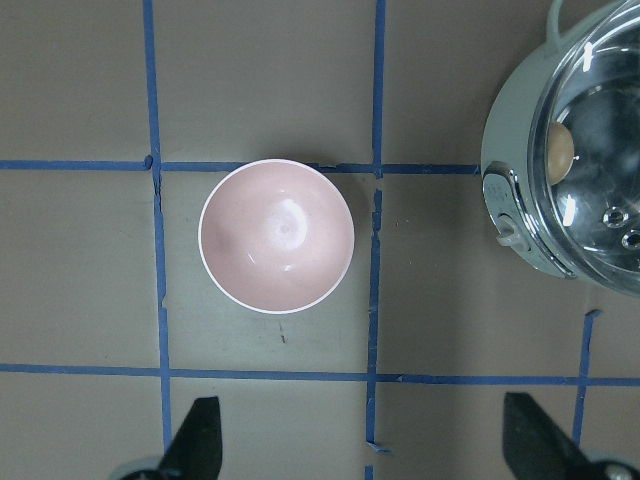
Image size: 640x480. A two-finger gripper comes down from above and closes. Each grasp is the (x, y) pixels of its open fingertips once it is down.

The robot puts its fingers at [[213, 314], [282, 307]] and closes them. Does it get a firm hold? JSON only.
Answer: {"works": false, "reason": "finger_hits_object"}

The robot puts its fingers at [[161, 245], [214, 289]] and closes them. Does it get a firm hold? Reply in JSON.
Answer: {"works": false, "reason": "misses"}

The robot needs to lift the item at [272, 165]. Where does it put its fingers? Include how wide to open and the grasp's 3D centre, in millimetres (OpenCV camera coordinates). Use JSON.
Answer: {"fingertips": [[214, 179], [268, 224]], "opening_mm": 70, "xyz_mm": [-83, -37, 466]}

